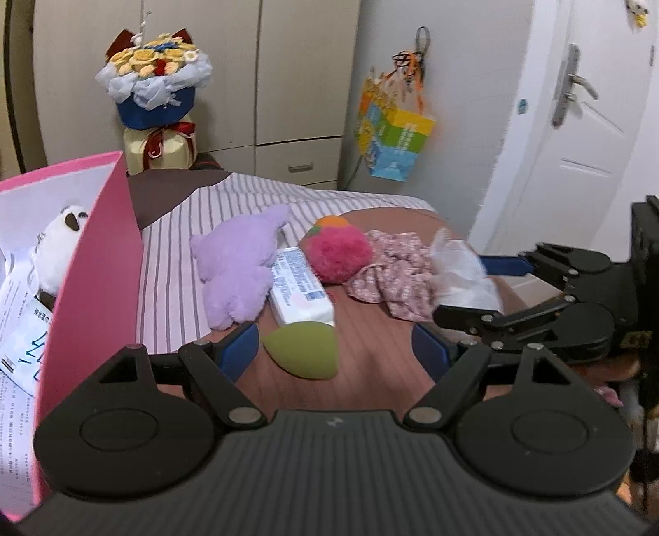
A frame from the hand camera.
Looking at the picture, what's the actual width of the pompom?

5.3 cm

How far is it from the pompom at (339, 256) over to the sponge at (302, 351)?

8.6 cm

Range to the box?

14.5 cm

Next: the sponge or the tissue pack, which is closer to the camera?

the sponge

